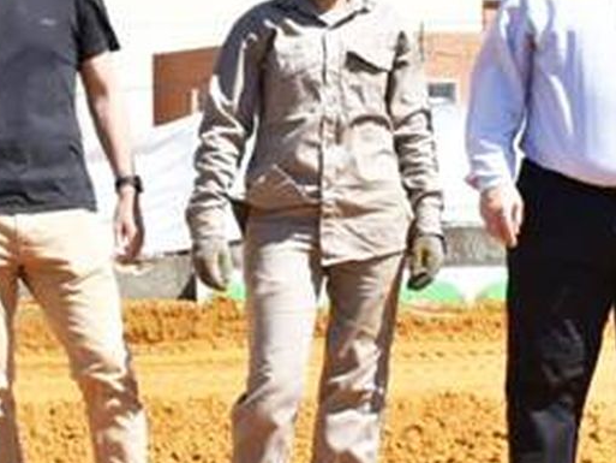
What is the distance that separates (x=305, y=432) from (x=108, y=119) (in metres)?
5.00

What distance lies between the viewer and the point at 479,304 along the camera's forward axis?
1573 centimetres

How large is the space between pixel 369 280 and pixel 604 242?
77 centimetres

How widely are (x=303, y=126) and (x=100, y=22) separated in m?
0.75

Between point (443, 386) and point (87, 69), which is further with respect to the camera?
point (443, 386)

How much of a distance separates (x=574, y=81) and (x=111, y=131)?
1513mm

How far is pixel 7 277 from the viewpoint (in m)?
5.78

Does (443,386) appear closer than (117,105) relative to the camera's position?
No

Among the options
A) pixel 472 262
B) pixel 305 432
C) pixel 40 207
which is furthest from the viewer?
pixel 472 262

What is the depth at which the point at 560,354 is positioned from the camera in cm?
593

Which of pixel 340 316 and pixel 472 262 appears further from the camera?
pixel 472 262

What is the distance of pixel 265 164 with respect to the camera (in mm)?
5914

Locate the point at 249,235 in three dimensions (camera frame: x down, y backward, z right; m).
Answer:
(0.01, -5.99, -0.20)

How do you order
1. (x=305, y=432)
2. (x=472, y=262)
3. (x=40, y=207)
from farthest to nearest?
(x=472, y=262)
(x=305, y=432)
(x=40, y=207)

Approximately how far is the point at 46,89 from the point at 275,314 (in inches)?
40.8

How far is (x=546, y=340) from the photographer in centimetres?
593

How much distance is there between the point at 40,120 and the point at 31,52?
0.72ft

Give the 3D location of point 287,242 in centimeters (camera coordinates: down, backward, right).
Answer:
(4, -590, -7)

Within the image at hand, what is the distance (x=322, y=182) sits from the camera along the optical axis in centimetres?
585

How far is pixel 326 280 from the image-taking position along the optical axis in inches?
240

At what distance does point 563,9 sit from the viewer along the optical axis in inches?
228

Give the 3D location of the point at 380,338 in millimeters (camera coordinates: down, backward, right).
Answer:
(354, -5992, 238)

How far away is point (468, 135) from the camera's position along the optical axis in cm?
588
